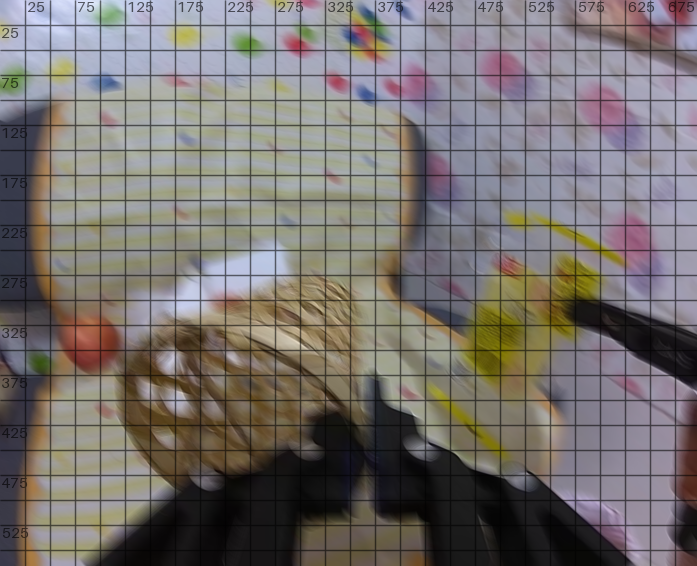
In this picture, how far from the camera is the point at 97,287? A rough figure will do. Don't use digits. thirty-one centimetres
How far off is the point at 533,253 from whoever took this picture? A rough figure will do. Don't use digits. twenty-one centimetres
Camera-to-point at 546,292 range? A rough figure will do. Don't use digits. twenty centimetres
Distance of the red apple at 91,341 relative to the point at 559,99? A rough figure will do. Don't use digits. eighty-eight centimetres
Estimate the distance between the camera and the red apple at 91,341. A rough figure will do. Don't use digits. twenty-eight centimetres
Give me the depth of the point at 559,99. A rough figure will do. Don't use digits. forty-eight centimetres
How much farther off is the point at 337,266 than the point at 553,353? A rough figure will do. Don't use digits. thirty-two centimetres
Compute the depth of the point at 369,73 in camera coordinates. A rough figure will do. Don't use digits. sixty-four centimetres
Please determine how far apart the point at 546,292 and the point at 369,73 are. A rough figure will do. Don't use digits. sixty-seven centimetres
